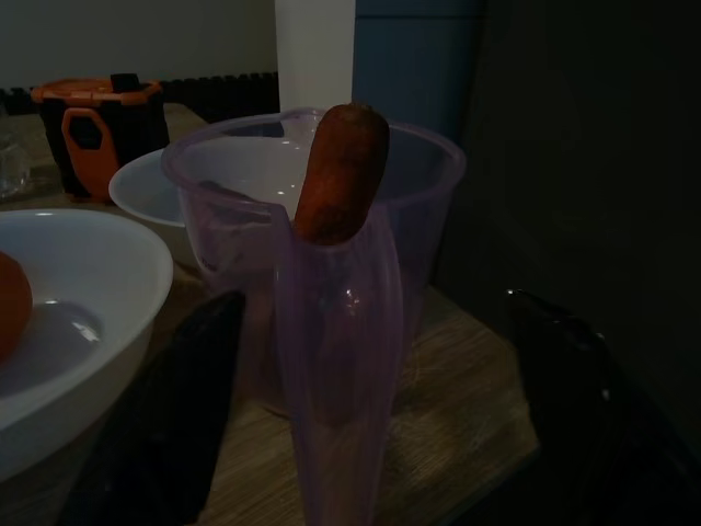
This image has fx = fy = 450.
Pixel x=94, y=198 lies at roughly 16.4 inches from the camera.
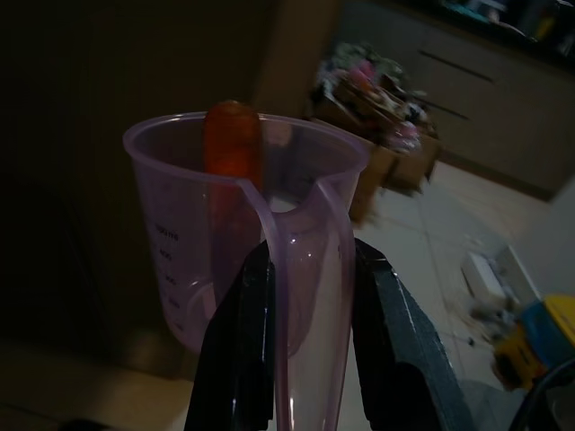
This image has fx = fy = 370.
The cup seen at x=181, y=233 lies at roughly 4.9 inches from the camera.
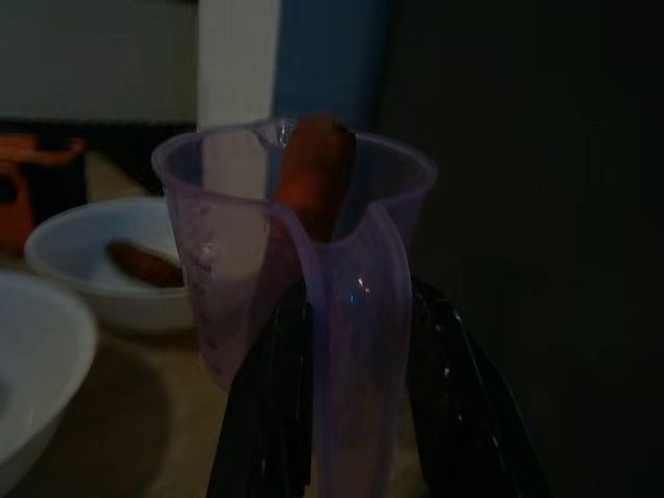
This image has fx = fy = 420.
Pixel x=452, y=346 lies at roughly 3.0 inches from the camera.
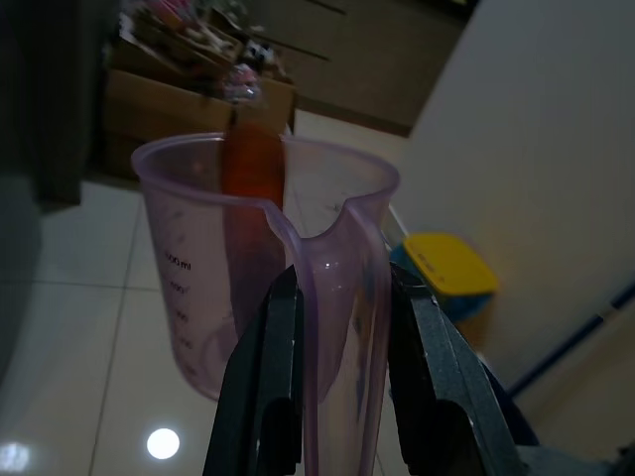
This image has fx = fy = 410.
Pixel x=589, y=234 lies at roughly 33.4 inches from the camera.
